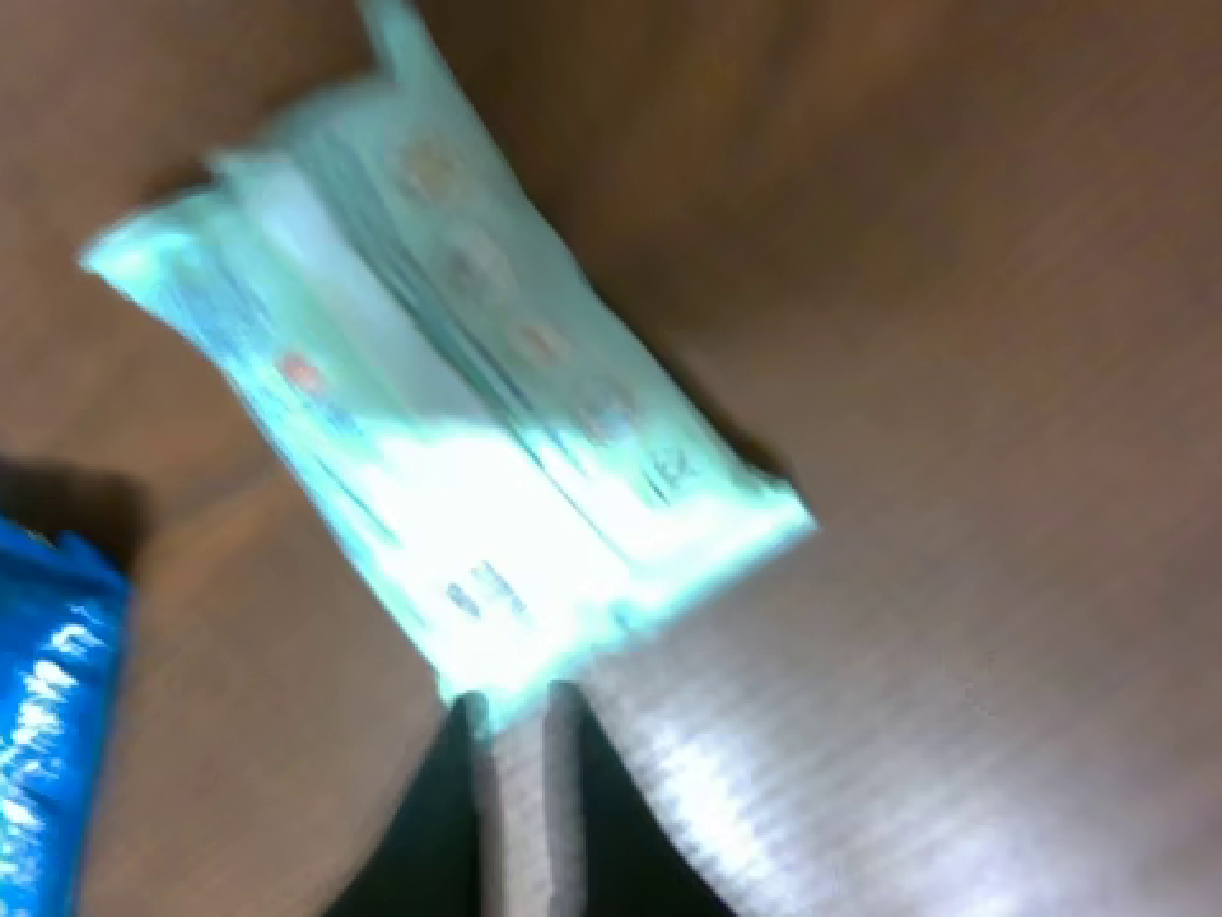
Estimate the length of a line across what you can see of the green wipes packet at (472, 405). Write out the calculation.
Physical span ≈ 13.5 cm
Edge pixels: (255, 145), (657, 626)
Span in the image = √((657 − 255)² + (626 − 145)²) = 627 px
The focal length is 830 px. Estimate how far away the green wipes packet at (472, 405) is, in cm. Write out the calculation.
Depth = focal length × physical span / span in the image = 830 × 13.5 / 627 = 17.9 cm
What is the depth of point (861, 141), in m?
0.158
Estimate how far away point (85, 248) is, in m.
0.191
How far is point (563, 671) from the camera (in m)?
0.184
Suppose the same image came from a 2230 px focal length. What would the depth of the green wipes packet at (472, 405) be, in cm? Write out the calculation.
Depth = focal length × physical span / span in the image = 2230 × 13.5 / 627 = 48.0 cm
